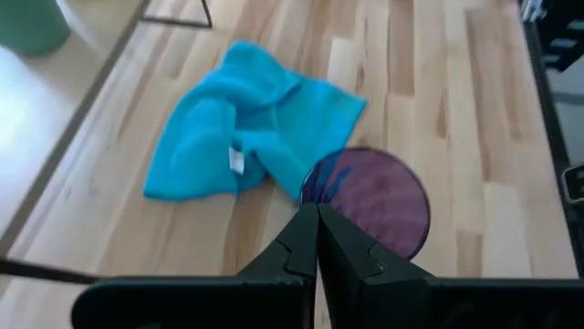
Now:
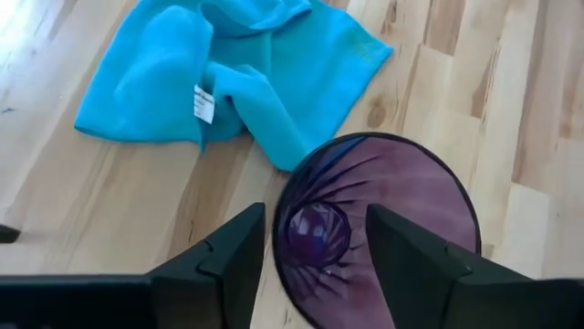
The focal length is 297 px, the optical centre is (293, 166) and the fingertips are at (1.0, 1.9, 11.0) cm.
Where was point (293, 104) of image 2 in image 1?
[299, 151]
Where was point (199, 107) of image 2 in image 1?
[233, 162]
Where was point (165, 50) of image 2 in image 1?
[202, 129]
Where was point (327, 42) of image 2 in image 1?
[317, 104]
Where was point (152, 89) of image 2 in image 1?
[197, 156]
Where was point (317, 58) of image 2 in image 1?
[311, 116]
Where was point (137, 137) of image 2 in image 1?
[188, 194]
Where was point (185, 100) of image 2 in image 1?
[221, 160]
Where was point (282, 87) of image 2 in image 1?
[289, 140]
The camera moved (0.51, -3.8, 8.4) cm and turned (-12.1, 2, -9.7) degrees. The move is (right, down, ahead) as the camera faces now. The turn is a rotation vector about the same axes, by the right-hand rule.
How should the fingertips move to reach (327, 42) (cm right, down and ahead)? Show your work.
Match in image 1: (317, 104)
Lens distortion: small
With the camera's turn undone = (317, 104) rotated by (12.1, -2, 9.7) degrees = (324, 40)
Shift in x = 324 − 327 = -3 px, too small to triangulate
Depth by eye ≈ 31.1 cm
Right of the camera = (x − centre x) × depth ÷ focal length = (327 − 293) × 31.1 ÷ 297 = 3.6 cm
Down from the camera = (y − centre y) × depth ÷ focal length = (42 − 166) × 31.1 ÷ 297 = -13.0 cm
Offset = (right, down, depth) − fingertips = (3.6, -13.0, 31.1) − (1.0, 1.9, 11.0) = (2.6, -14.9, 20.1) cm
Between the fingers? no
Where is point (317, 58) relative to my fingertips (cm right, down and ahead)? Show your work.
Match in image 1: (311, 116)
Lens distortion: small
With the camera's turn undone = (311, 116) rotated by (12.1, -2, 9.7) degrees = (316, 52)
Shift in y = 52 − 58 = -6 px, too small to triangulate
Depth by eye ≈ 30.7 cm
Right of the camera ≈ 2.4 cm
Down from the camera ≈ -11.3 cm
Offset = (right, down, depth) − fingertips = (2.4, -11.3, 30.7) − (1.0, 1.9, 11.0) = (1.4, -13.2, 19.7) cm
Between the fingers? no
